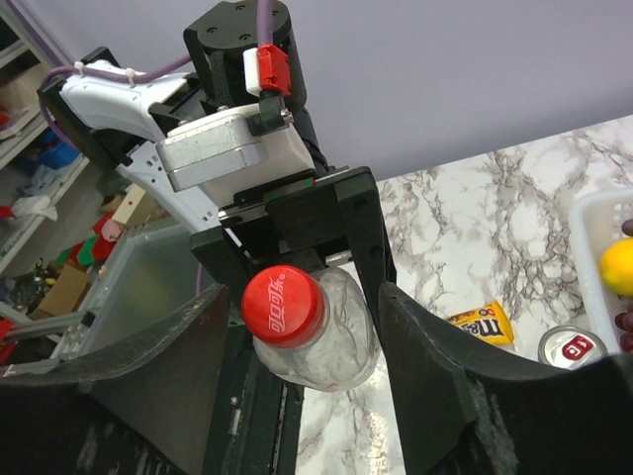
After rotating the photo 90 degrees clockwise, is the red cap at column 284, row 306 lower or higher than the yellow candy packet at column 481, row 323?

higher

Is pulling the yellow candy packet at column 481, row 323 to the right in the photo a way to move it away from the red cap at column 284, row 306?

yes

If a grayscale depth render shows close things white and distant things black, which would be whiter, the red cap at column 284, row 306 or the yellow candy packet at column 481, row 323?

the red cap

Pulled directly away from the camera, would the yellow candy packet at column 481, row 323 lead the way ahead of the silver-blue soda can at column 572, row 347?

yes

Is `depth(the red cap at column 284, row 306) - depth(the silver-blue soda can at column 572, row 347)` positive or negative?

negative

